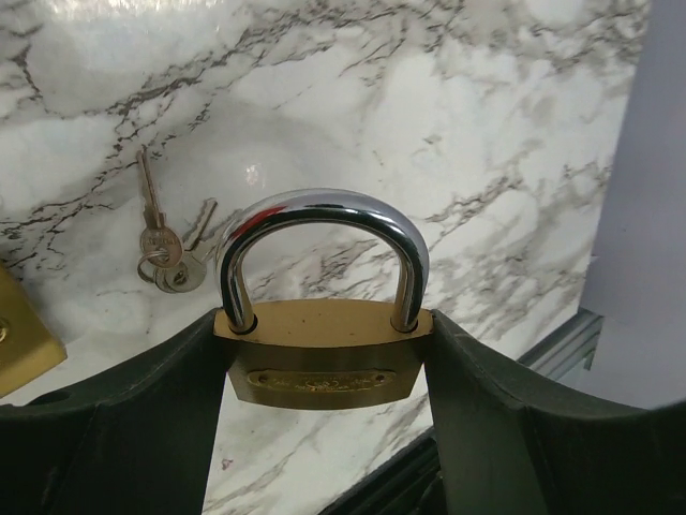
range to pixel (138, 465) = 7.6 cm
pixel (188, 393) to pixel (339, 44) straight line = 15.8 cm
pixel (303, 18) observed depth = 17.2 cm
